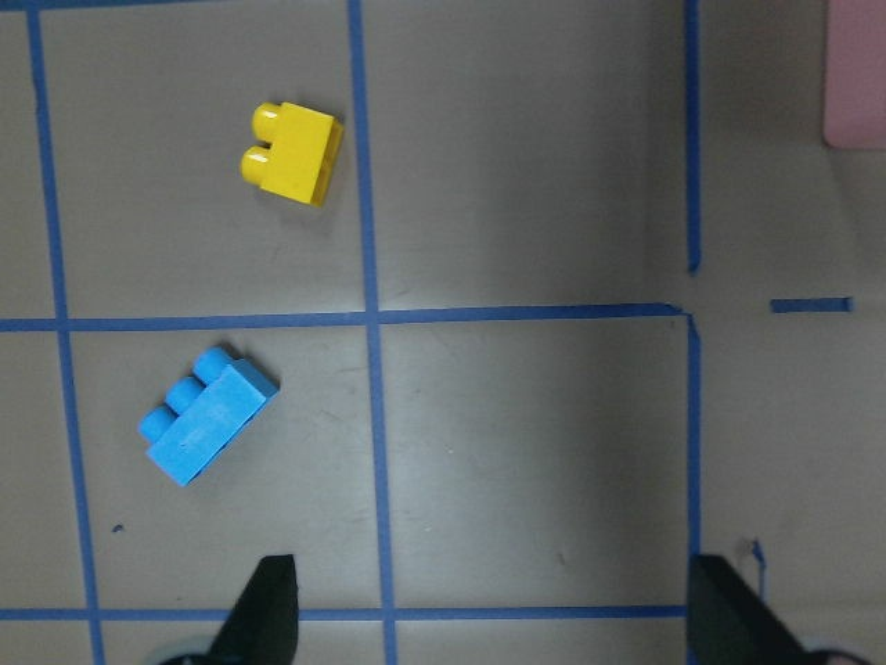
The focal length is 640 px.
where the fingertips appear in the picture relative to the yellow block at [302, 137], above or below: Below
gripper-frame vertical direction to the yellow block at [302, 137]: Up
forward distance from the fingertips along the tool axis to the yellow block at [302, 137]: 30 centimetres
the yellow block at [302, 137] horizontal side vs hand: Left
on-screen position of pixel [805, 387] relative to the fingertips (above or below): Above
